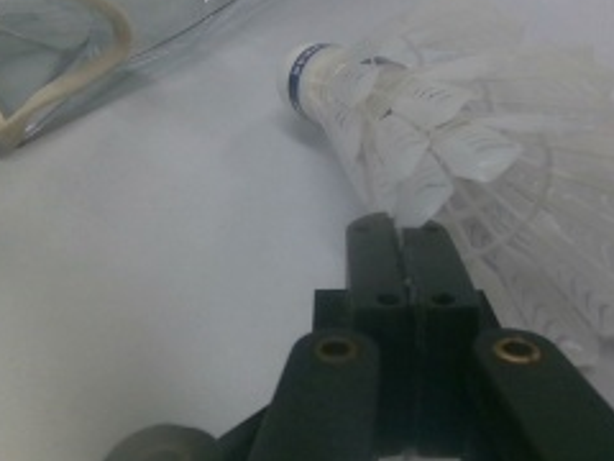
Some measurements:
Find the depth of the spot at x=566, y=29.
19.4 centimetres.
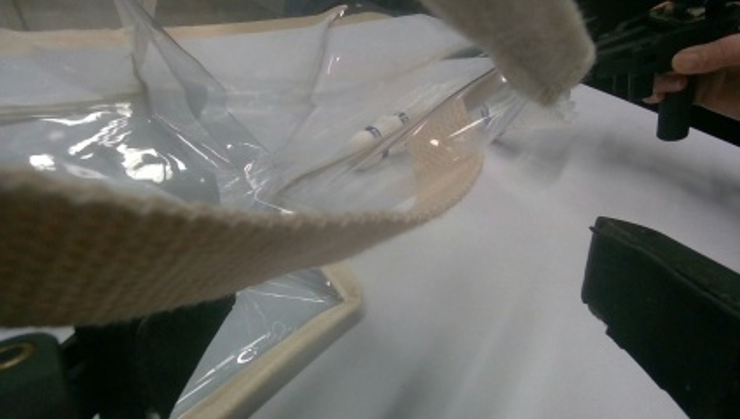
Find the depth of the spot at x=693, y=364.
6.4 centimetres.
